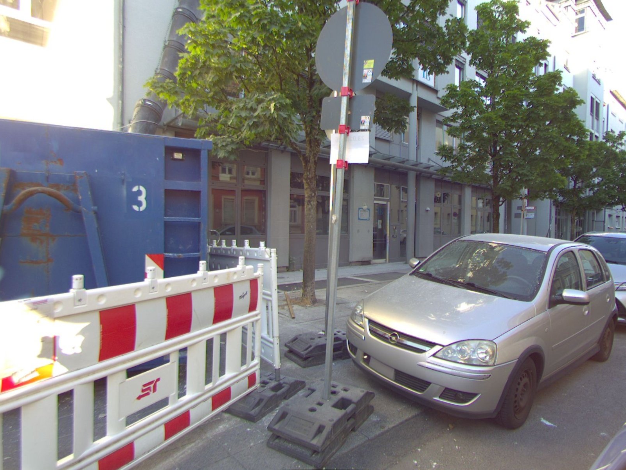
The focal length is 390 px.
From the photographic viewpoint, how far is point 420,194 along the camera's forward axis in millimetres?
15982

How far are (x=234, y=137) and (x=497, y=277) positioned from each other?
3998mm

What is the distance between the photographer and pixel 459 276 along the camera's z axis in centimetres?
388

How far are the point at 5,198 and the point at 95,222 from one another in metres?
0.57

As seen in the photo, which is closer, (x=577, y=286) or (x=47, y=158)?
(x=47, y=158)

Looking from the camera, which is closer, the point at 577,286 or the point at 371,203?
the point at 577,286

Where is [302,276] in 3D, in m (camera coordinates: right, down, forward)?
(-0.26, 1.03, 10.11)

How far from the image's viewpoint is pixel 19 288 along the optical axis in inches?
116

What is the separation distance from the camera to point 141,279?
3296mm

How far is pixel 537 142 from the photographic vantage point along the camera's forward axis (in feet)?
35.1

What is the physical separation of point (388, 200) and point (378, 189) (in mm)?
2785

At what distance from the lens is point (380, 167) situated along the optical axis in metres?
14.4

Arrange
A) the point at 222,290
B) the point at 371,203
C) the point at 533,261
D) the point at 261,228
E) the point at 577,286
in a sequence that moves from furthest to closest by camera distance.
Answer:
the point at 371,203, the point at 261,228, the point at 222,290, the point at 577,286, the point at 533,261

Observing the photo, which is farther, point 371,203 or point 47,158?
point 371,203

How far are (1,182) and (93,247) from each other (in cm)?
69

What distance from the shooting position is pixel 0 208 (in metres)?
2.72

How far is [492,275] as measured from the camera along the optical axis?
3.75m

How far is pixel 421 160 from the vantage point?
13897 millimetres

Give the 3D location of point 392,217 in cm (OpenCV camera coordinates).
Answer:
(372, -77, 1807)

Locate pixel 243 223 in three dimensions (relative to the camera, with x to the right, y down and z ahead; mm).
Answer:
(-1897, -295, 10754)

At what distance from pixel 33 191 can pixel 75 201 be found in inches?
12.7

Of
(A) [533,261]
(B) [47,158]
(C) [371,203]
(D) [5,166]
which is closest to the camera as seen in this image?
(D) [5,166]

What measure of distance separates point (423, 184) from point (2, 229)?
589 inches
